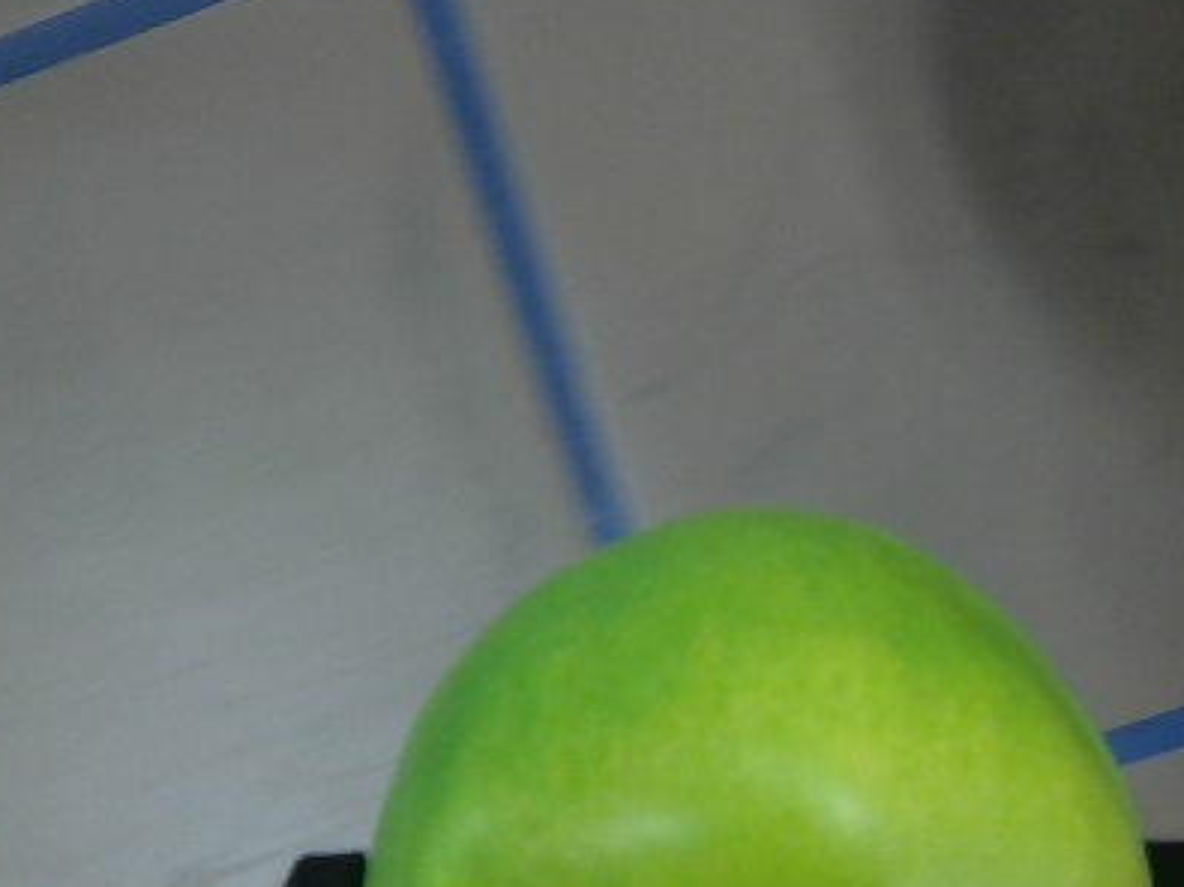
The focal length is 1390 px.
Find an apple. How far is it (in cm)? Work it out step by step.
Location: (756, 828)
Edge pixels: (385, 812), (1131, 812)
Apparent size = 1131 - 385 = 746 px
Actual size ≈ 7.4 cm
Distance from the camera = focal length * actual size / apparent size = 1390 * 7.4 / 746 = 13.8 cm
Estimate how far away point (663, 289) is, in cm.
31.8
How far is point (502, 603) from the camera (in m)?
0.331
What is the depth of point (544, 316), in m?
0.319
